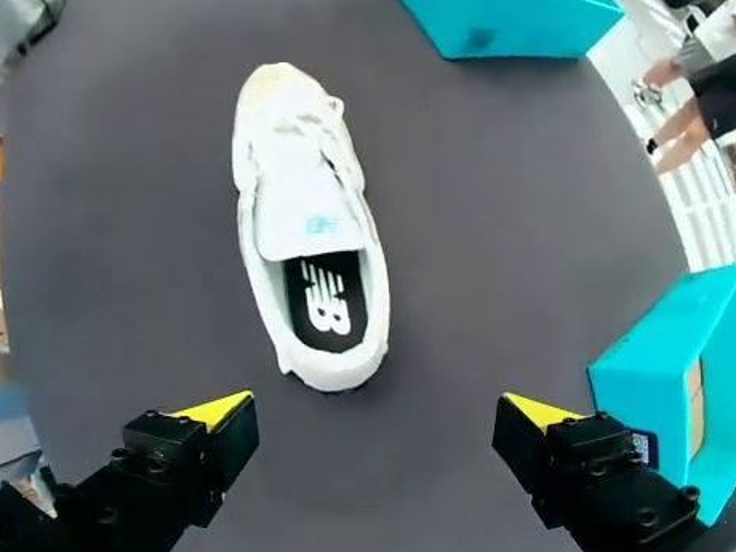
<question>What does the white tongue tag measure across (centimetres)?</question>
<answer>6.0cm</answer>
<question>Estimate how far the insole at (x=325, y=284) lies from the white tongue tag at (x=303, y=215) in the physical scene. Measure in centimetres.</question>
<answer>6.9cm</answer>
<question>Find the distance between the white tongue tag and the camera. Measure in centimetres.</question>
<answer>20.2cm</answer>
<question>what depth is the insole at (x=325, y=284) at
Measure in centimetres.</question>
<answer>25.5cm</answer>
